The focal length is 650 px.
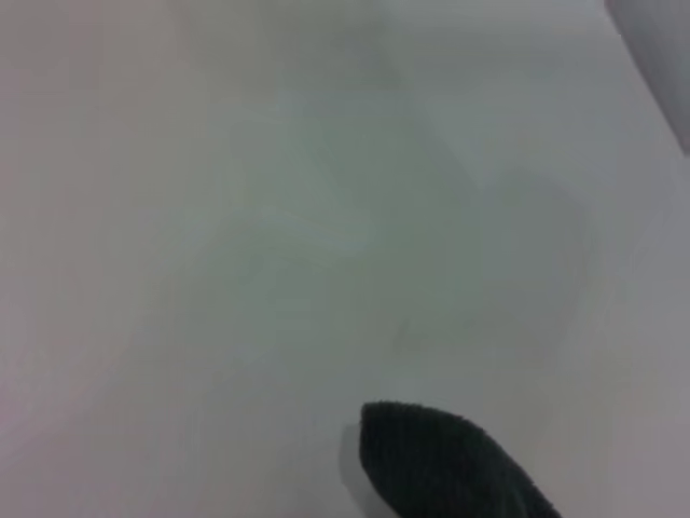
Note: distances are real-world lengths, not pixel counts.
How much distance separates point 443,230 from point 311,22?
0.371 ft

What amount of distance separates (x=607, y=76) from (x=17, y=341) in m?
0.359

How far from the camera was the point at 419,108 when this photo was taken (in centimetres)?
31.6

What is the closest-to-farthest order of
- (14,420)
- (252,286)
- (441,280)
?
(14,420), (252,286), (441,280)

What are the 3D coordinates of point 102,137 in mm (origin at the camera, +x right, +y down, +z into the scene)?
(-87, -43, 229)

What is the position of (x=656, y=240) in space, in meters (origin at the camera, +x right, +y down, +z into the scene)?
(0.168, -0.011, 0.365)

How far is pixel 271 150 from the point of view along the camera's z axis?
10.32 inches

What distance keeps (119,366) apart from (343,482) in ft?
0.275

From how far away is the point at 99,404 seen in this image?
0.196m

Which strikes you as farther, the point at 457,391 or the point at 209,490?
the point at 457,391

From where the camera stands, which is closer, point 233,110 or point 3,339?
point 3,339

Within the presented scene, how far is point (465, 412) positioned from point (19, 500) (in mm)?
157

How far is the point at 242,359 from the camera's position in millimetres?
224

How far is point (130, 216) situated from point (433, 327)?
0.125m

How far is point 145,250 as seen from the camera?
0.221m

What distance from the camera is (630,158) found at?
384 millimetres

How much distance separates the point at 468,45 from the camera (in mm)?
352

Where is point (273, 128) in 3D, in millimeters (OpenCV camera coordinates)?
(-32, -54, 267)

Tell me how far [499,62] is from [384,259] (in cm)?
15.6

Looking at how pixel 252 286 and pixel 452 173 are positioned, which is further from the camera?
pixel 452 173

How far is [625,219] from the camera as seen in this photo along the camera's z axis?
1.178 feet

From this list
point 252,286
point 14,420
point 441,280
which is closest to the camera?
point 14,420

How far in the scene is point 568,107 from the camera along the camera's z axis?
1.227 feet
